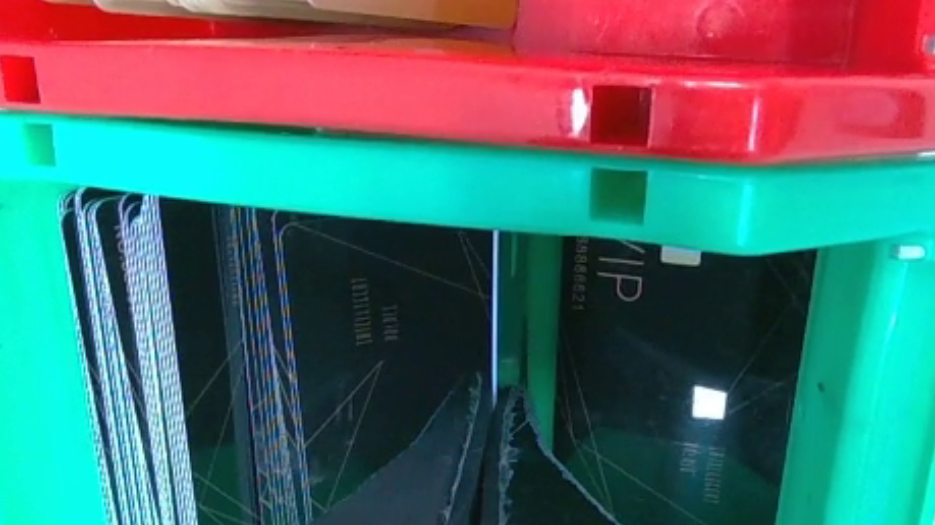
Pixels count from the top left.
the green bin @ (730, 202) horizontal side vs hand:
Right
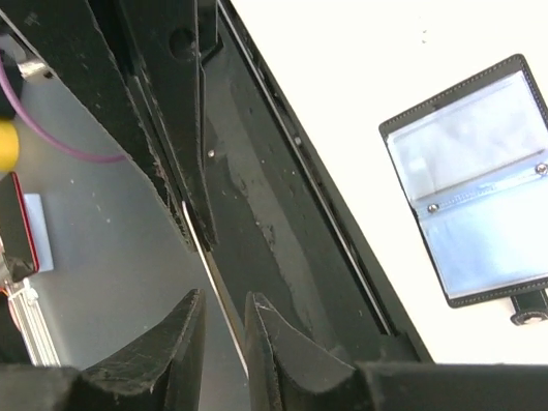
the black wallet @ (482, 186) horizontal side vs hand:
Right
